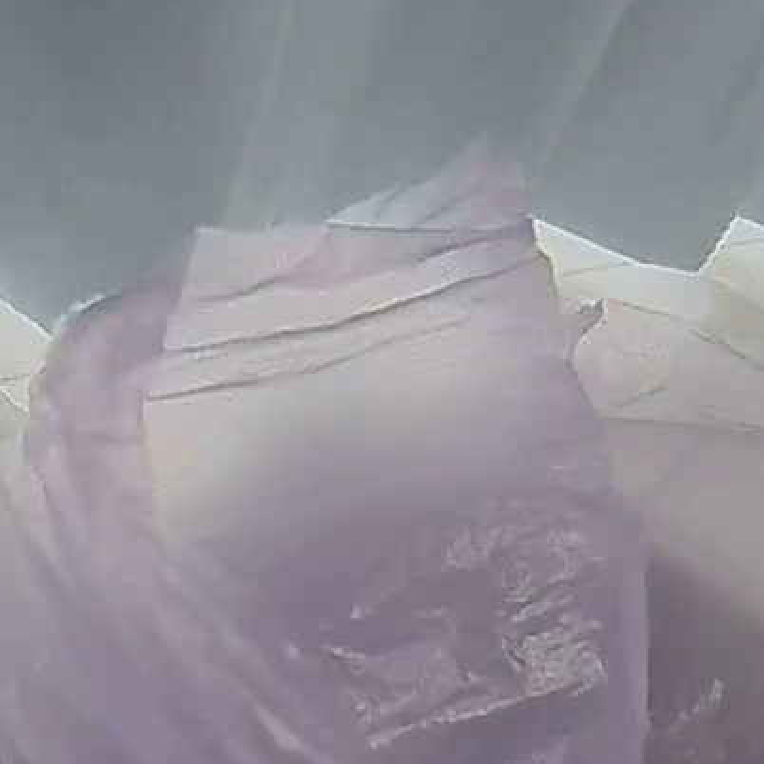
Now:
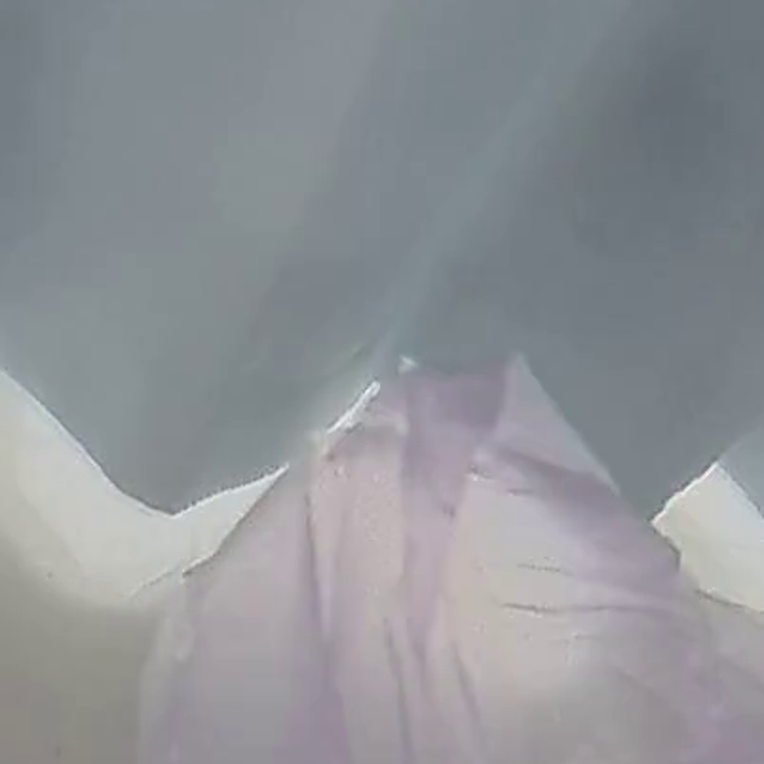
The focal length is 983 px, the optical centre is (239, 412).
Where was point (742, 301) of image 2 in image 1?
[192, 59]
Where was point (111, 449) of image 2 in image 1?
out of view
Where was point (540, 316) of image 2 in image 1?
[50, 152]
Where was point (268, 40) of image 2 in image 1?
out of view
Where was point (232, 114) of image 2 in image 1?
out of view
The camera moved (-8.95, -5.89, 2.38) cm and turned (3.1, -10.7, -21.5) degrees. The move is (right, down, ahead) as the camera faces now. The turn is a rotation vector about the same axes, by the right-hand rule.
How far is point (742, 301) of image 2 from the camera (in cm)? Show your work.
In image 1: (192, 59)
Lens distortion: too large to triangulate
Depth ≈ 33.6 cm
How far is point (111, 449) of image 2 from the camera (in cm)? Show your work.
In image 1: out of view, so can't triangulate
Depth ≈ 39.6 cm
